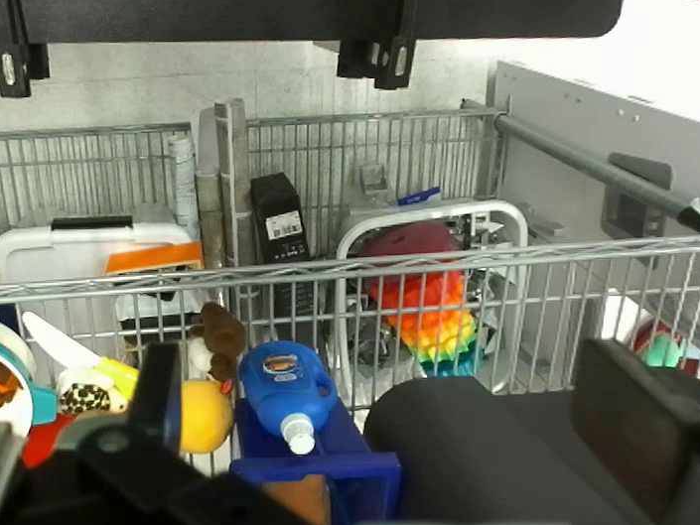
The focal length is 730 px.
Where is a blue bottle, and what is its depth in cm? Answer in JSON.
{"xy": [289, 389], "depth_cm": 59.6}
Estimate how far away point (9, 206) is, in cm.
123.6
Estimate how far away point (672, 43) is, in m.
0.99
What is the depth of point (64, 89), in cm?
123.1
